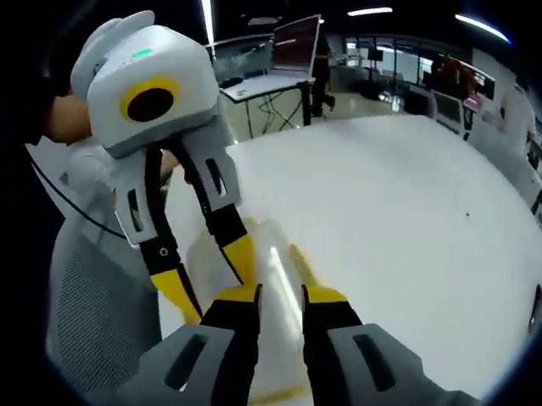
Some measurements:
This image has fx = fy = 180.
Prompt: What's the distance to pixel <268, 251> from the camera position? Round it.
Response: ~24 cm

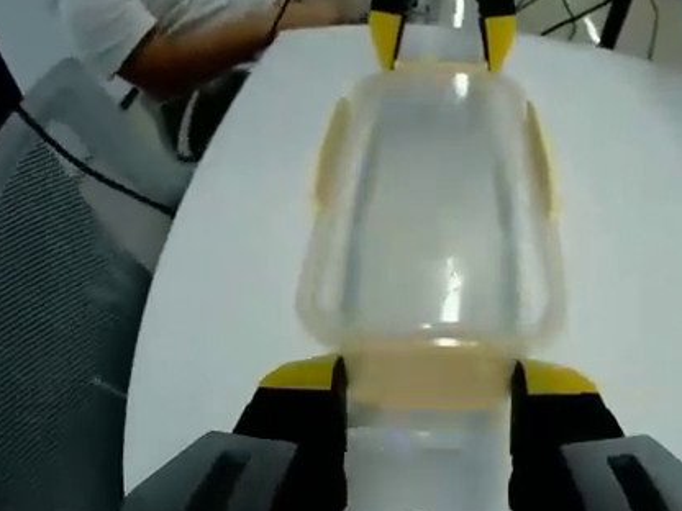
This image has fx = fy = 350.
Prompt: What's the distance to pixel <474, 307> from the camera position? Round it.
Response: ~18 cm

